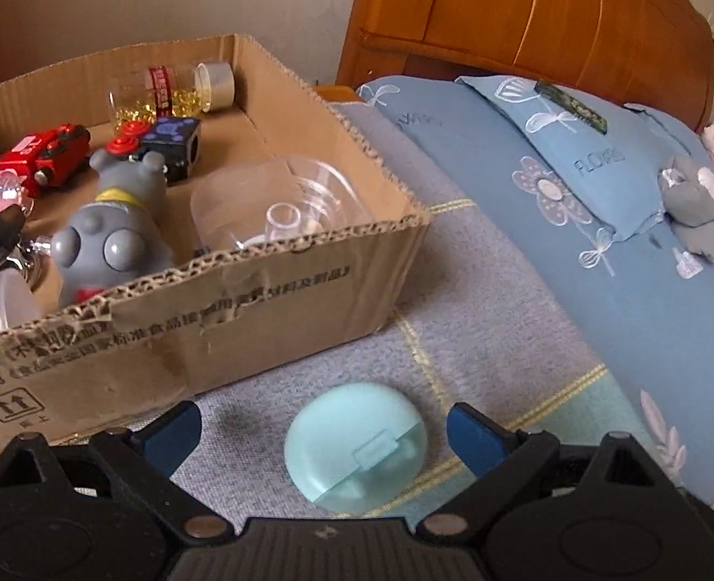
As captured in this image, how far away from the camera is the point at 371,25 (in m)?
0.60

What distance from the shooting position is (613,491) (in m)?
0.06

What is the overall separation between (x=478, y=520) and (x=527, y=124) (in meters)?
0.71

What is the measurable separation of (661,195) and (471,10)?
0.50 m

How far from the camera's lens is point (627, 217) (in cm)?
54.5

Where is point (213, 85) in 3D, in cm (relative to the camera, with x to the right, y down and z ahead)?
(-9.9, -14.8, 25.2)

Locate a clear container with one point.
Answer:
(276, 204)

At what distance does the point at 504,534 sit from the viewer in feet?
0.18

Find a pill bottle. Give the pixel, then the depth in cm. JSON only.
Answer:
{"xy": [166, 89], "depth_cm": 23.1}

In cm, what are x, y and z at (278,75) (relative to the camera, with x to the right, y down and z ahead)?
(-4.6, -13.3, 22.4)

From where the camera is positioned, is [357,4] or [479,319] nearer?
[479,319]

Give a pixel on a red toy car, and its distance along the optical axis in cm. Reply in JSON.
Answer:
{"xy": [46, 152], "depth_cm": 17.6}

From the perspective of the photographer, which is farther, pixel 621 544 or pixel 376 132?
pixel 376 132

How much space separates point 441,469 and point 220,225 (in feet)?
0.47

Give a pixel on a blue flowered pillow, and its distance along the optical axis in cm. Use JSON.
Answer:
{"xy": [576, 161], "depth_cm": 57.4}

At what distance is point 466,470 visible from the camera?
0.554 ft

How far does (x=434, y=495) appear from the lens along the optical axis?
6.24 inches

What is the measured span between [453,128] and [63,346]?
24.75 inches

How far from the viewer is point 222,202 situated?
16.7 cm

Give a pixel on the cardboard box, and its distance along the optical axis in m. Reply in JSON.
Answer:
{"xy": [276, 292], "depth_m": 0.128}

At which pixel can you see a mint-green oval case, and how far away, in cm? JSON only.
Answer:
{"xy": [357, 446], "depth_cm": 14.4}

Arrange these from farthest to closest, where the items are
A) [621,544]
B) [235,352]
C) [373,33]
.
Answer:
[373,33]
[235,352]
[621,544]

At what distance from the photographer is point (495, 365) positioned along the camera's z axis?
8.27 inches
